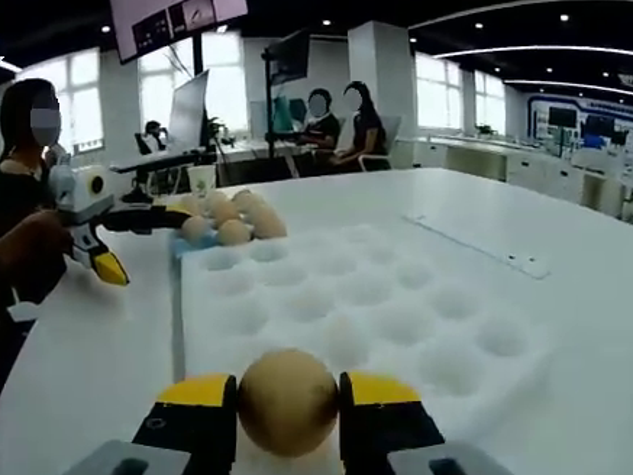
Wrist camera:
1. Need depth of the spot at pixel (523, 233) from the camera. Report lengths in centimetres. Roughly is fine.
It's 46 cm away.
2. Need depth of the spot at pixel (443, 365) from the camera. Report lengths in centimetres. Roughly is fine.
It's 17 cm away.
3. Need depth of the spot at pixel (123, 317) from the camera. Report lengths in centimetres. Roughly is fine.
It's 25 cm away.
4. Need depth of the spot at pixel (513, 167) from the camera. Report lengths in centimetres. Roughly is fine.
It's 227 cm away.
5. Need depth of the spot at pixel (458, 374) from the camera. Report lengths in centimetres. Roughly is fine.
It's 16 cm away.
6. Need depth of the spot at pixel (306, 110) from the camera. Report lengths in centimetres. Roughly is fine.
It's 455 cm away.
